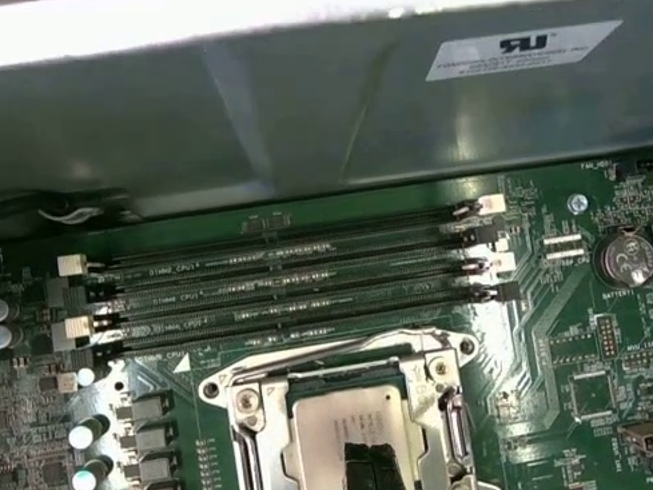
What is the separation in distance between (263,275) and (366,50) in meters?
0.119

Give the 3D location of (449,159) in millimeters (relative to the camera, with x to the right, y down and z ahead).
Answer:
(41, -28, 174)

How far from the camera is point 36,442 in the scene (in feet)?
0.608

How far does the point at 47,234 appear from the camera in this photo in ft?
0.622

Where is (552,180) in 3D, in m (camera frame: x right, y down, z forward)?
(0.087, -0.025, 0.201)

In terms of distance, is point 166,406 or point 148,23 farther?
point 166,406

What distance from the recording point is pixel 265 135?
0.124 meters

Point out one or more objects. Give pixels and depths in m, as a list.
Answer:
- grey case wall [314,87]: 0.097 m
- coin battery [622,257]: 0.194 m
- cpu cover [262,451]: 0.183 m

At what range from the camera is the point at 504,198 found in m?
0.200

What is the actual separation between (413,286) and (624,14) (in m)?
0.124

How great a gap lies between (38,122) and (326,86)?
0.056 meters

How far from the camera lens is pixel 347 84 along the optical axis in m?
0.097

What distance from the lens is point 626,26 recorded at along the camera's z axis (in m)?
0.087

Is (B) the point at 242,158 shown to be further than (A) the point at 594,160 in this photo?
No

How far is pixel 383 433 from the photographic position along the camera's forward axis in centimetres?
18.3

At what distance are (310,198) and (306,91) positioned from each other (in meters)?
0.098

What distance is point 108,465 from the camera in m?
0.185
